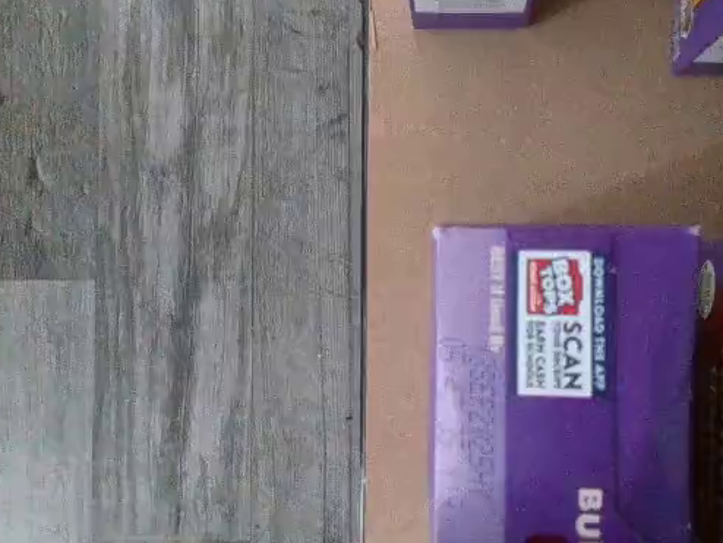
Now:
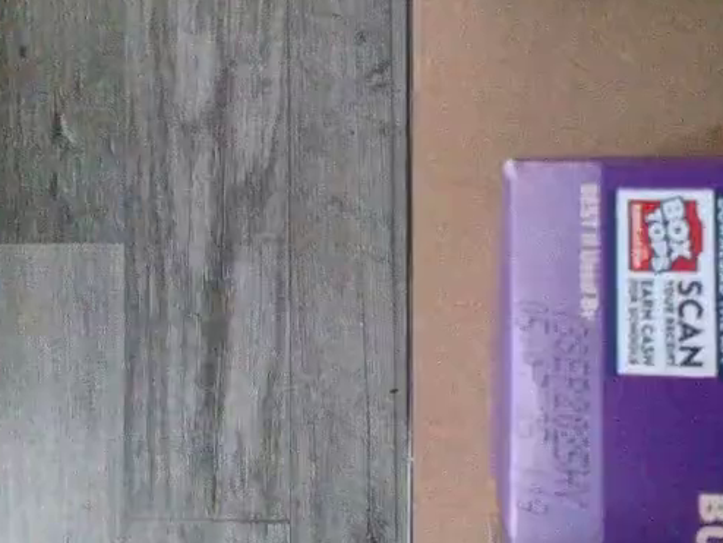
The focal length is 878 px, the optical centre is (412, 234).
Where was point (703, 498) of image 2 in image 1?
[581, 492]
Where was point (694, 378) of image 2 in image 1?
[575, 397]
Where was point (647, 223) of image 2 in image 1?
[541, 276]
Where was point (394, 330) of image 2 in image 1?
[349, 361]
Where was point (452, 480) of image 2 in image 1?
[401, 499]
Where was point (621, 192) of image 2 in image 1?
[521, 252]
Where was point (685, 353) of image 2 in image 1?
[568, 378]
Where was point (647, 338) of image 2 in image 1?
[540, 367]
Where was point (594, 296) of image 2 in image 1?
[500, 334]
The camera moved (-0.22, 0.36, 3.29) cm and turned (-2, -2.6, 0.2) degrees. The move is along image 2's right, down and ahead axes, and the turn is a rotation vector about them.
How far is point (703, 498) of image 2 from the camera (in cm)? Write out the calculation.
In image 1: (581, 492)
Lens distortion: small
Corrected for the turn = (581, 492) rotated by (2, 2.6, -0.2) degrees = (622, 461)
Shift in x = 622 - 703 = -81 px
Pixels from centre = 622 - 412 = 210 px
Depth = (focal length * move right - pixels from centre * move ahead) / shift = (878 * (-0.22) - 210 * 3.29) / (-81) = (-193.16 - 690.9) / (-81) = -884.06 / (-81) = 10.9 cm
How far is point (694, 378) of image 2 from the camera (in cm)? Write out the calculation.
In image 1: (575, 397)
Lens distortion: small
Corrected for the turn = (575, 397) rotated by (2, 2.6, -0.2) degrees = (616, 366)
Shift in x = 616 - 694 = -78 px
Pixels from centre = 616 - 412 = 204 px
Depth = (focal length * move right - pixels from centre * move ahead) / shift = (878 * (-0.22) - 204 * 3.29) / (-78) = (-193.16 - 671.16) / (-78) = -864.32 / (-78) = 11.1 cm
